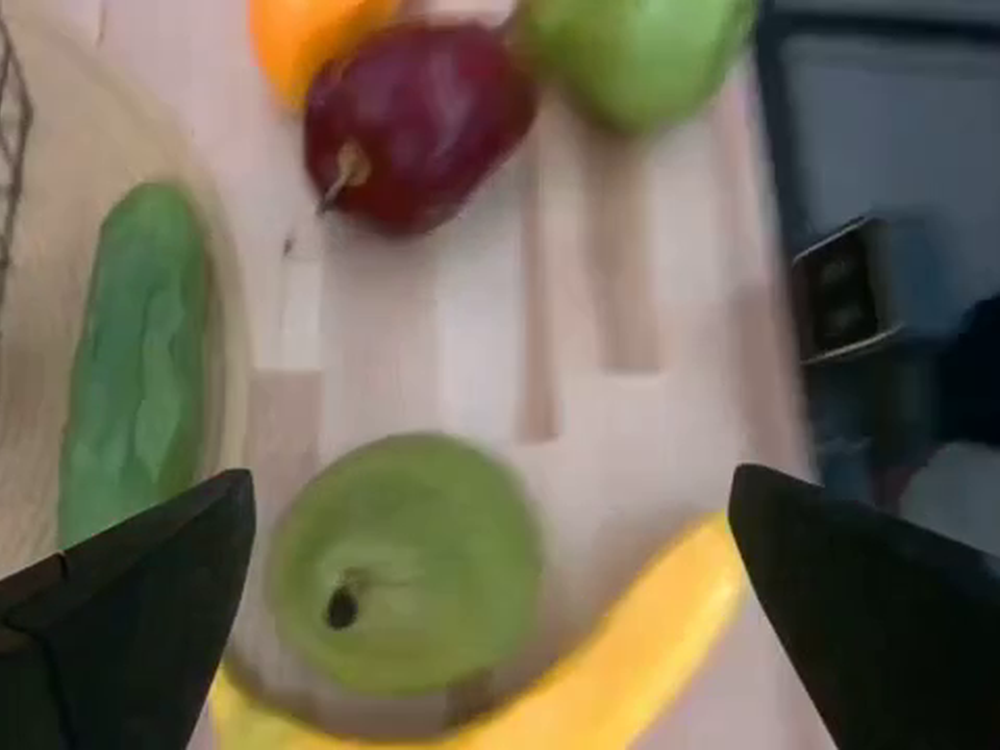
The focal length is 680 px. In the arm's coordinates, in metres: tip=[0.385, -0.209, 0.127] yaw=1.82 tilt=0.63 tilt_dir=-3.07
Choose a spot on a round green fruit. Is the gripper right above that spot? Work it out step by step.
Round green fruit: pixel (407, 563)
Going straight down, the gripper lands at: (440, 524)
Gap right in the picture: about -0.009 m
Gap up in the picture: about -0.009 m
Picture right, in the arm's axes = (cos(yaw), sin(yaw)) = (cos(1.82), sin(1.82)) = (-0.247, 0.969)
Picture up, in the arm's axes = (-sin(yaw), cos(yaw)) = (-0.969, -0.247)
Move = gap right * picture right + gap up * picture up = -0.009 * (-0.247, 0.969) + (-0.009) * (-0.969, -0.247) = (0.011, -0.006) m
New position = tip + move = (0.385, -0.209) + (0.011, -0.006) = (0.396, -0.215) m
Distance to move = sqrt(0.011^2 + (-0.006)^2) = 0.013 m
Lined up (within 0.02 m)? 0.013 < 0.02, so yes
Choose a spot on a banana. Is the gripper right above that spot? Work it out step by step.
Banana: pixel (594, 667)
Going straight down, the gripper lands at: (440, 524)
Gap right in the picture: about 0.050 m
Gap up in the picture: about -0.040 m
Picture right, in the arm's axes = (cos(yaw), sin(yaw)) = (cos(1.82), sin(1.82)) = (-0.247, 0.969)
Picture up, in the arm's axes = (-sin(yaw), cos(yaw)) = (-0.969, -0.247)
Move = gap right * picture right + gap up * picture up = 0.050 * (-0.247, 0.969) + (-0.040) * (-0.969, -0.247) = (0.026, 0.058) m
New position = tip + move = (0.385, -0.209) + (0.026, 0.058) = (0.411, -0.151) m
Distance to move = sqrt(0.026^2 + 0.058^2) = 0.064 m
Lined up (within 0.02 m)? 0.064 >= 0.02, so no
